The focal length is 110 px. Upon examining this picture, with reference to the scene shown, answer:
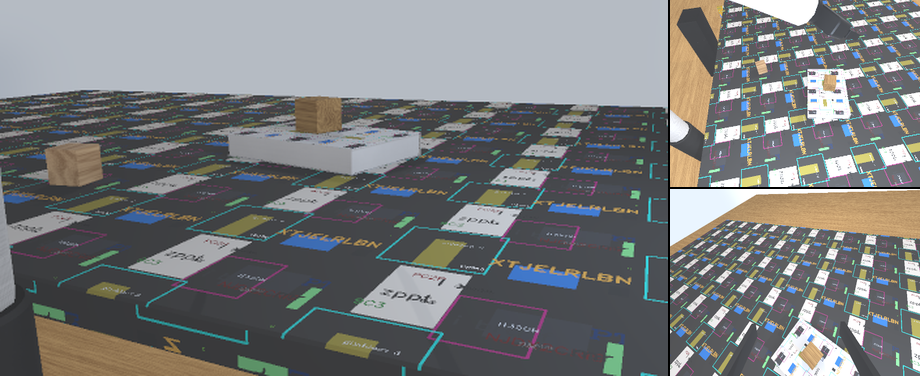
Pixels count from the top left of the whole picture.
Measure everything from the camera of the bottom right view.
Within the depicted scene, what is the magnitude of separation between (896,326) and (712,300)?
767 millimetres

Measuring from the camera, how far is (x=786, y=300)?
46.8 cm

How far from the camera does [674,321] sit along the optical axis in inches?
20.04

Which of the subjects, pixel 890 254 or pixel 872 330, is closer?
pixel 872 330

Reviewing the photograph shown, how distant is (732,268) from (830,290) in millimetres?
578

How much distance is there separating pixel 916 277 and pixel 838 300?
336 mm

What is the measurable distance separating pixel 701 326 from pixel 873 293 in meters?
0.721

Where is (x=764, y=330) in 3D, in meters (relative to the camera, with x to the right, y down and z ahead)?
(-0.114, 0.179, 0.413)

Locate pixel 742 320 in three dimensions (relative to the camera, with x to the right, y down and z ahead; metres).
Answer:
(-0.215, 0.156, 0.452)

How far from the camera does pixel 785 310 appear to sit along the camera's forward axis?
0.442 metres

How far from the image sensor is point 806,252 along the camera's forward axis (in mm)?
623

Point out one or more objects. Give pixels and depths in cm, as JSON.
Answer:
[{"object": "book", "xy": [827, 369], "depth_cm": 29.2}, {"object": "block", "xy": [811, 355], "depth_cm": 28.0}]

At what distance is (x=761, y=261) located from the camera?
25.48 inches

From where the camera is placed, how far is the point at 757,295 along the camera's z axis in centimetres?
51.0

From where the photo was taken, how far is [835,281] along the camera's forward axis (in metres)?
0.477

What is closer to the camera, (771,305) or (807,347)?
(807,347)

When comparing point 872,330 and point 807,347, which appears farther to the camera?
point 872,330

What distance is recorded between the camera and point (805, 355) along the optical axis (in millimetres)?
282
